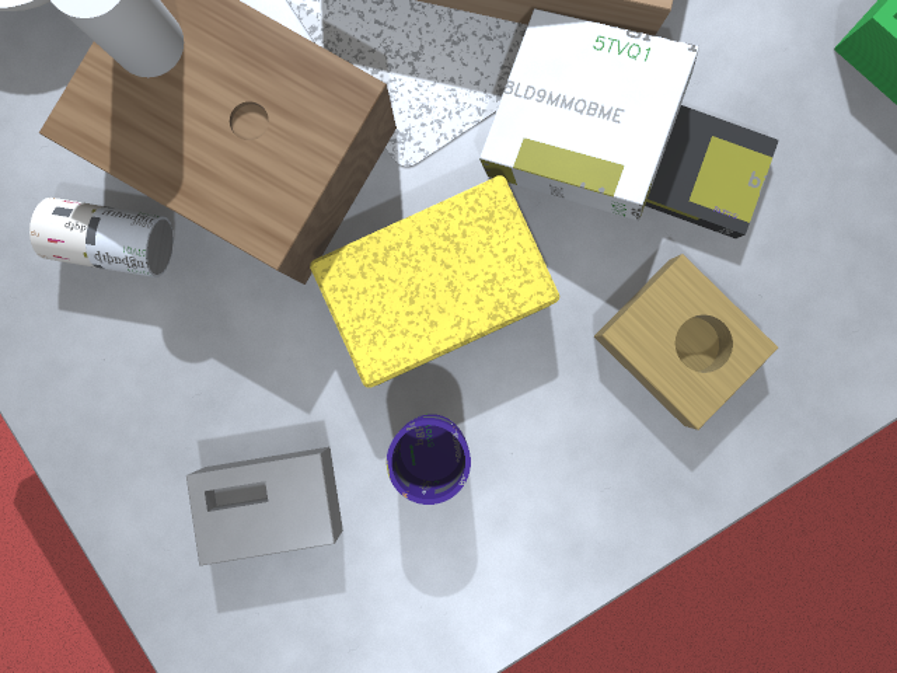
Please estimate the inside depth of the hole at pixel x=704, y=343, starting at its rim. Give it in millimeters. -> 18 mm.
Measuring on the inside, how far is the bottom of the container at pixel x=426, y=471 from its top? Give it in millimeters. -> 46 mm.
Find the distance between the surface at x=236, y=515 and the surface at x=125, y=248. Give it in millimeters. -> 147 mm.
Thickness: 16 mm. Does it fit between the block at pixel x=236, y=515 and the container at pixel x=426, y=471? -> Yes.
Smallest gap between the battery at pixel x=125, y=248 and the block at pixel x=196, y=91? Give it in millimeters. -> 5 mm.
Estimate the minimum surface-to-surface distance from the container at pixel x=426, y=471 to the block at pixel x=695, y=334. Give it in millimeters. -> 89 mm.
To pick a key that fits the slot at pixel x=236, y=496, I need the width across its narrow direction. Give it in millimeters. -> 11 mm.
